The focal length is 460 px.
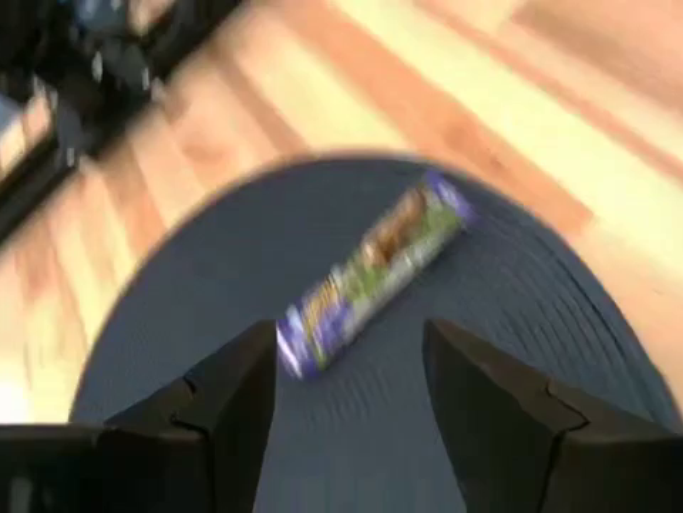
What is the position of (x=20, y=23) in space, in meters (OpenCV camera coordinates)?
(-0.256, -0.186, 0.348)

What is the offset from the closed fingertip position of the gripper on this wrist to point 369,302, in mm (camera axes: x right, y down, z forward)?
(12, 5, 142)

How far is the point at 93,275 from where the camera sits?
384 millimetres

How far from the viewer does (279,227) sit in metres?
0.314

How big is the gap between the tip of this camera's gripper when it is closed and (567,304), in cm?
15.4

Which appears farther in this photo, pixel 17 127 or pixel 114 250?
pixel 17 127

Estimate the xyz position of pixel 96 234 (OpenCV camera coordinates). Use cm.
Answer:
(-22.4, -2.0, 40.4)

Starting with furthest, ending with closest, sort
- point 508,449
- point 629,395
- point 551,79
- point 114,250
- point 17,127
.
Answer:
point 17,127 → point 114,250 → point 551,79 → point 629,395 → point 508,449

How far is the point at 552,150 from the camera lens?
0.837 feet

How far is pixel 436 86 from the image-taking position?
30.3 cm

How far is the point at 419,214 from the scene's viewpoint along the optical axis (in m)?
0.254

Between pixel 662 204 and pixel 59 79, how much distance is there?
45.7 cm

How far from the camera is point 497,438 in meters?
0.074

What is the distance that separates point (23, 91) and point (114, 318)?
0.218 metres

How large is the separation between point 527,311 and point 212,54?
1.168ft

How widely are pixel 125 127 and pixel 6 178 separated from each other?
157 mm

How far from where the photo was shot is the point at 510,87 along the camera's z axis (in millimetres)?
280

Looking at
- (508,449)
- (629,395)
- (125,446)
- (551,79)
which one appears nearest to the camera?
(125,446)

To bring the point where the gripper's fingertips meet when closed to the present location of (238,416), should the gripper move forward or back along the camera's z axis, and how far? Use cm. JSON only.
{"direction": "back", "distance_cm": 4.0}

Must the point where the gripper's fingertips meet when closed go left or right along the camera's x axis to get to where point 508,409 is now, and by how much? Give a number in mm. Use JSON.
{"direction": "right", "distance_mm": 22}

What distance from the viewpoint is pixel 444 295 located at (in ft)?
0.822

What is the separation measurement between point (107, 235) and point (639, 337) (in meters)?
0.390

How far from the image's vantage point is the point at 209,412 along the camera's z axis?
2.44 inches

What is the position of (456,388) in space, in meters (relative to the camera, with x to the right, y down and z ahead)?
(0.021, 0.025, 0.087)

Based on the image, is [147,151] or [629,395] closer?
[629,395]

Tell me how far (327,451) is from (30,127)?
0.502 m

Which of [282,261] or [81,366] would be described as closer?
[282,261]
